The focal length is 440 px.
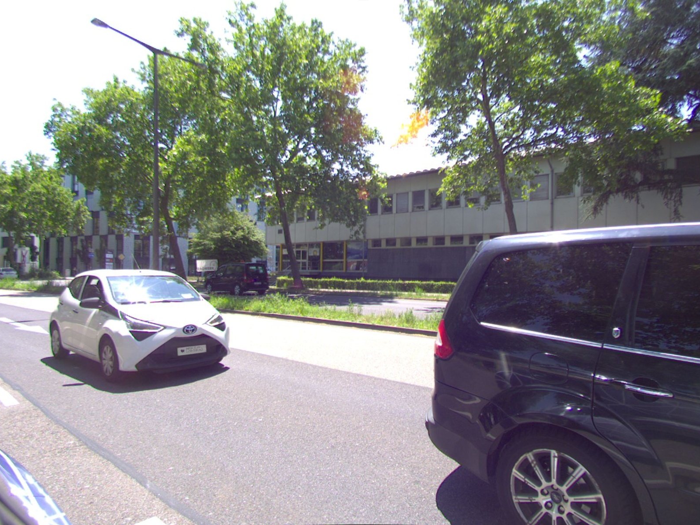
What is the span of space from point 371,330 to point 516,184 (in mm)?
13439

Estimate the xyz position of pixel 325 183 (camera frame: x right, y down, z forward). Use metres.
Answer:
(-1.30, -4.18, 23.82)

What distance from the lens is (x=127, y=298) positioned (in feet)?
25.6

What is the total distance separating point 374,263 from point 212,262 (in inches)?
851

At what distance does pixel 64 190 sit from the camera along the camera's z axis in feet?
212

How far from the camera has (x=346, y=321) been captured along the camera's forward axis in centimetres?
1154

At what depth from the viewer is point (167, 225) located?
116 ft

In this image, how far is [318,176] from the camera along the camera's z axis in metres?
24.8

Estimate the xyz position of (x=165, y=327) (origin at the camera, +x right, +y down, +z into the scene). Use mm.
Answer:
(-2603, 886, 6279)

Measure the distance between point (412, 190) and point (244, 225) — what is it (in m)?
23.0

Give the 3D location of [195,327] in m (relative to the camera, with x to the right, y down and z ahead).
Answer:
(-2.31, 0.94, 6.65)

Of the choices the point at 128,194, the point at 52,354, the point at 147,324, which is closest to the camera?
the point at 147,324

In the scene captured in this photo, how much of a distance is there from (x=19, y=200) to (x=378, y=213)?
5344cm

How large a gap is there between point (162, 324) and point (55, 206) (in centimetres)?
6020

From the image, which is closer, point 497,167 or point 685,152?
point 497,167

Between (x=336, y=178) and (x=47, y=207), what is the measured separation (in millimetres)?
46884

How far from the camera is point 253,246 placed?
50.3 meters

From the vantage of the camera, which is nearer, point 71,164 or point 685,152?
point 685,152

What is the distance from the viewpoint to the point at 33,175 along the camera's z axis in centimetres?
6495

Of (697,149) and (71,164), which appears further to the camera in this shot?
(71,164)

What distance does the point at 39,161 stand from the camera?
62.4 meters

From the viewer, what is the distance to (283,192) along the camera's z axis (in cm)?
2945

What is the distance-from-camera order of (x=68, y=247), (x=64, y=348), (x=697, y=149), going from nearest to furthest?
1. (x=64, y=348)
2. (x=697, y=149)
3. (x=68, y=247)
